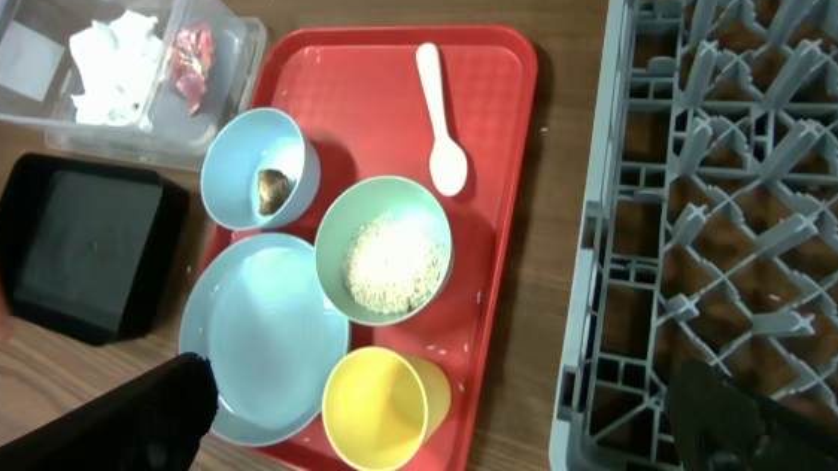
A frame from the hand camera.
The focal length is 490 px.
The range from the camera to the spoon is 42.3 cm.
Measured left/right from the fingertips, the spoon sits 0.7 cm to the right.
